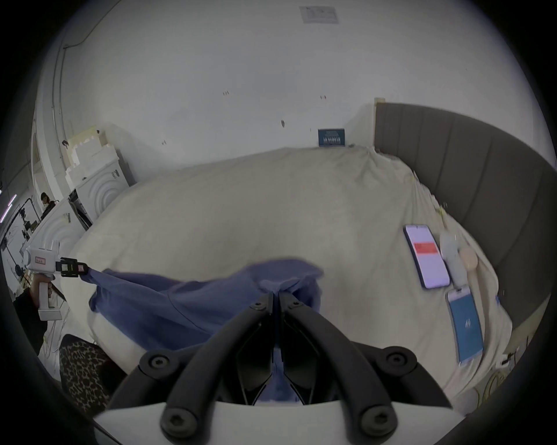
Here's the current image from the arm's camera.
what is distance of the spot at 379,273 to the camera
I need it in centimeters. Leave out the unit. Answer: 26.0
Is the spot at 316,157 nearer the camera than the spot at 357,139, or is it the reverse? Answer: spot at 316,157
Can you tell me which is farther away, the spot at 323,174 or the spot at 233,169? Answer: spot at 233,169
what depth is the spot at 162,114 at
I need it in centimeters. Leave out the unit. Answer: 88.9
